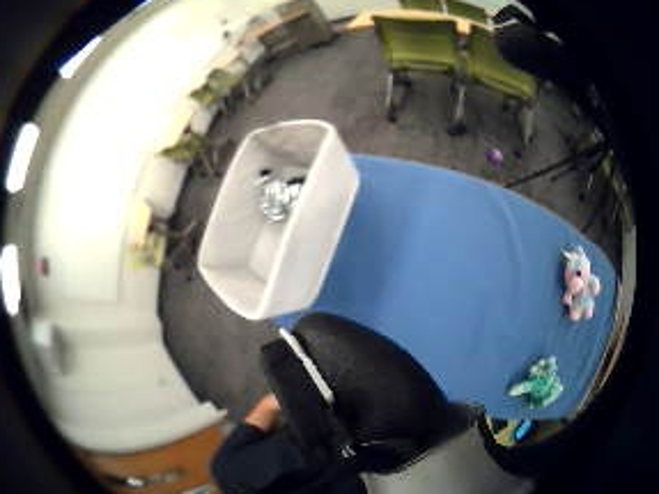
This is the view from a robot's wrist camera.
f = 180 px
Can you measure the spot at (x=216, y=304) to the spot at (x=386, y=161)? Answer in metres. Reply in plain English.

The 3D distance between the spot at (x=216, y=304) and the spot at (x=386, y=161) comes to 1.789 metres.

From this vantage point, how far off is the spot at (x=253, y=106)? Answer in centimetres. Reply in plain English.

The estimated depth of the spot at (x=253, y=106) from the camera is 175.9 centimetres.

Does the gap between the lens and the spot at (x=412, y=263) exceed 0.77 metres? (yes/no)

no

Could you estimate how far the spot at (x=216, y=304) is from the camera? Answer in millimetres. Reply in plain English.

The spot at (x=216, y=304) sits 1464 millimetres from the camera.

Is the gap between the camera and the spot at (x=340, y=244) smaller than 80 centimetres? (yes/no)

yes

